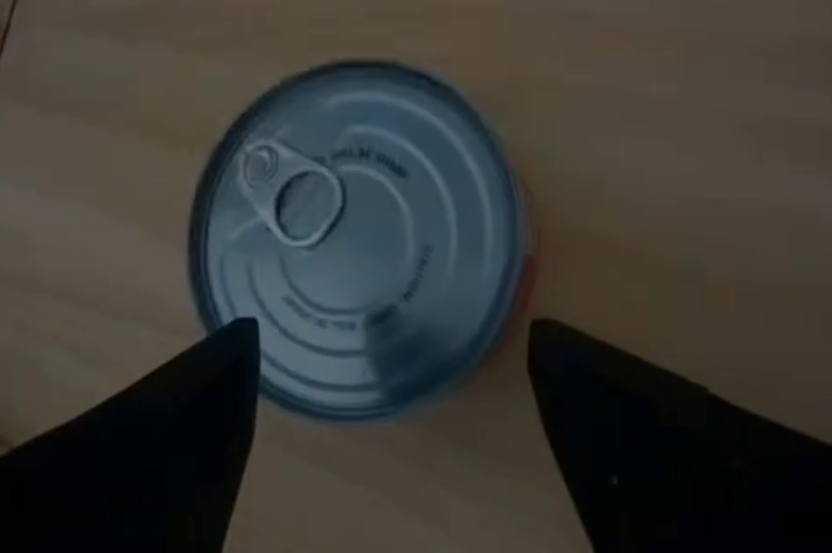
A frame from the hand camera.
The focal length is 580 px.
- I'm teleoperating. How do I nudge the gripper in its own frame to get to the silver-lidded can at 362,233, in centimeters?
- left: 0.6 cm, up: 1.0 cm, forward: 3.0 cm
